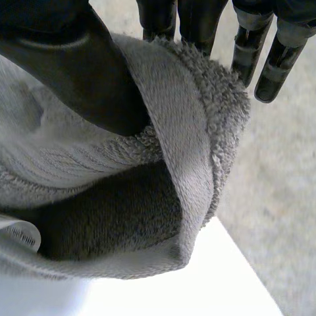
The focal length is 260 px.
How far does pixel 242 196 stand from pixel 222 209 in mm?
59

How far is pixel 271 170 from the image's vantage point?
23.07 inches

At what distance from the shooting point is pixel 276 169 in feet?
1.909

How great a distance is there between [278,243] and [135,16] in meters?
0.682

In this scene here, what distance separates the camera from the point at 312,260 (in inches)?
22.16

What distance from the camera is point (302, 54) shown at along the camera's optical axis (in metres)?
0.546

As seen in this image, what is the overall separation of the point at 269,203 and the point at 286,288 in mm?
199

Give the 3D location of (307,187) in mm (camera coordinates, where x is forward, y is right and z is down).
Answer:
(558, 328, 66)

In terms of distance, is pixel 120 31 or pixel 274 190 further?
pixel 120 31

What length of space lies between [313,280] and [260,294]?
0.397 ft

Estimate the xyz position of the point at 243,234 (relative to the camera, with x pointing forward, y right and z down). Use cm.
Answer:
(62.0, 20.7, 18.5)

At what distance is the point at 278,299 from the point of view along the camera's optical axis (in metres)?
0.596

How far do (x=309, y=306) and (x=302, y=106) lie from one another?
0.447 metres

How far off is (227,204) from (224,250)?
111 mm

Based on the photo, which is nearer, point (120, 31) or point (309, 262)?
point (309, 262)

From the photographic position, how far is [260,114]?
1.930 ft

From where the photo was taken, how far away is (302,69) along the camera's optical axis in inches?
21.59

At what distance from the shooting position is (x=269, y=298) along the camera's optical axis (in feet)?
1.950

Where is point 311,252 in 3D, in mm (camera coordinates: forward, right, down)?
(562, 340, 208)

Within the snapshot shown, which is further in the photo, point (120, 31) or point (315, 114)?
point (120, 31)

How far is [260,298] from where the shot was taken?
0.563 m
